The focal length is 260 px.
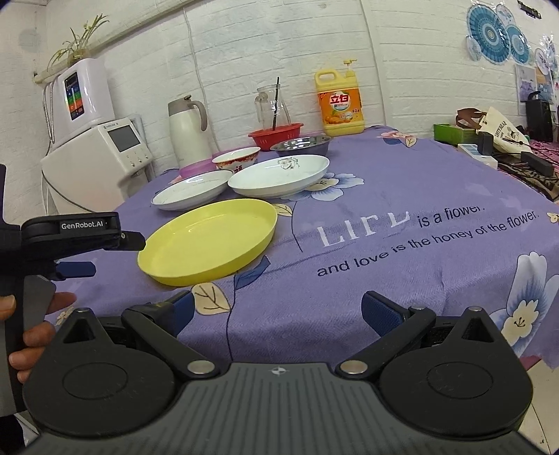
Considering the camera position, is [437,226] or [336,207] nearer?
[437,226]

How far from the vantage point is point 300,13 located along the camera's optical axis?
2.390 ft

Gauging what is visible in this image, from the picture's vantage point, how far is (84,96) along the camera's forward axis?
668 millimetres

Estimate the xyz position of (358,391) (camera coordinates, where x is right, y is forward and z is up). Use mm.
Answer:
(18, 48, -35)

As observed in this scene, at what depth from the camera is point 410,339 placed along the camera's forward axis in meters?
0.07

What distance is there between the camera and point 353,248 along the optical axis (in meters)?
0.26

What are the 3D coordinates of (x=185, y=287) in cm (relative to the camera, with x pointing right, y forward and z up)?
(-9.2, 24.9, -5.5)

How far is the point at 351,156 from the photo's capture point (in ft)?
1.89

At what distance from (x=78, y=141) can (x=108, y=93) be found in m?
0.23

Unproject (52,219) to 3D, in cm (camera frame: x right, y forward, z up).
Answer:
(-16.3, 13.8, 0.9)

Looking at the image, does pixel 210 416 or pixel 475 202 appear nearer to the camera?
pixel 210 416

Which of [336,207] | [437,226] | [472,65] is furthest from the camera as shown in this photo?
[472,65]

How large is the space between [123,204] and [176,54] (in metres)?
0.64

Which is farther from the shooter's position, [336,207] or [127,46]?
[127,46]

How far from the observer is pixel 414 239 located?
0.25m

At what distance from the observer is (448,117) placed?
2.849ft

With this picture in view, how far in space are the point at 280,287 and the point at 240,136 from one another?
86.4 cm

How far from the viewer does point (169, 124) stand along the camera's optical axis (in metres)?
0.85

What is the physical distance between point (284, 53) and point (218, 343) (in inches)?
38.61

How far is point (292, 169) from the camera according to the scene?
0.53 m

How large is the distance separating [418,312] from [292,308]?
0.13 metres

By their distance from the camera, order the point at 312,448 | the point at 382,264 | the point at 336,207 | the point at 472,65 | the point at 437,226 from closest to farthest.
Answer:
1. the point at 312,448
2. the point at 382,264
3. the point at 437,226
4. the point at 336,207
5. the point at 472,65

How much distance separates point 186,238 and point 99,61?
952 millimetres
